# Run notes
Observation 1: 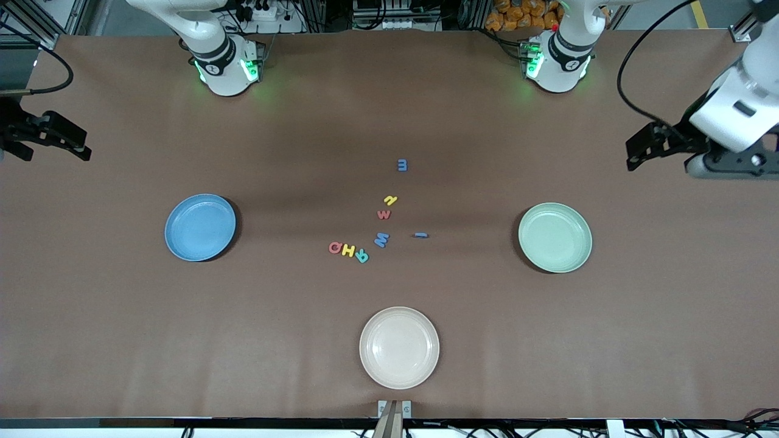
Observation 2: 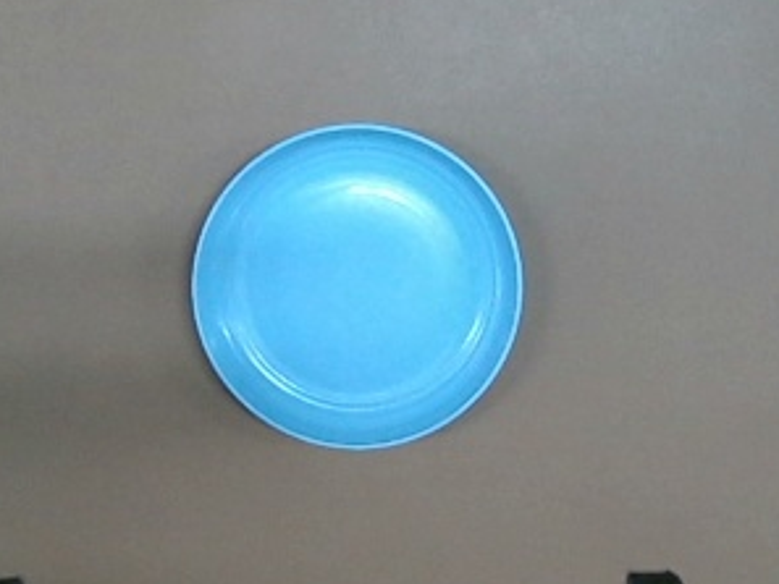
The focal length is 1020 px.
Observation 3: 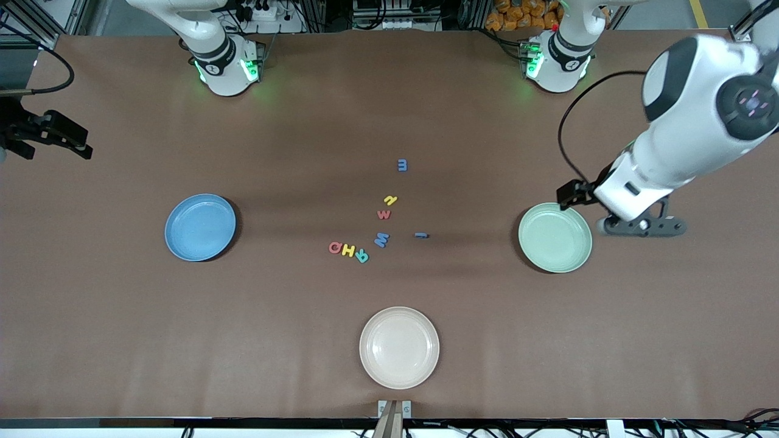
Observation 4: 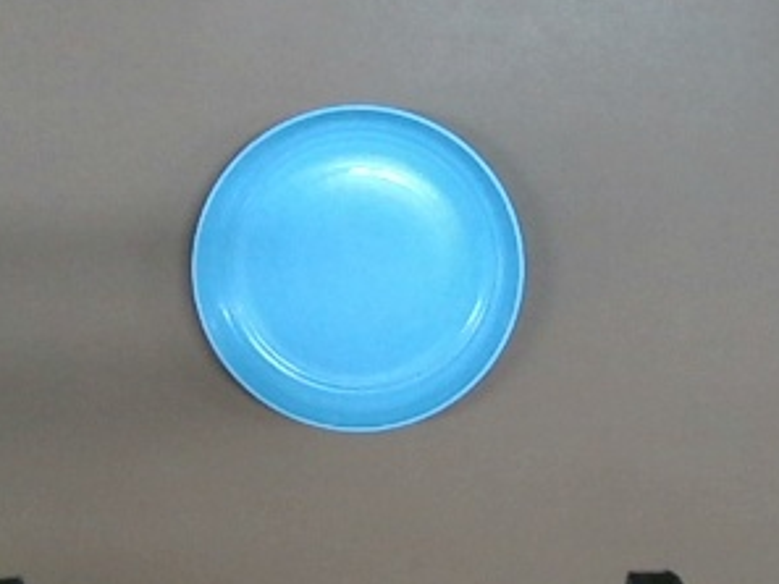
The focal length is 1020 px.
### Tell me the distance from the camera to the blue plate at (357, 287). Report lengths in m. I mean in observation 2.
0.625

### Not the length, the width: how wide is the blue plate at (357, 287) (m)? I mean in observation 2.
0.198

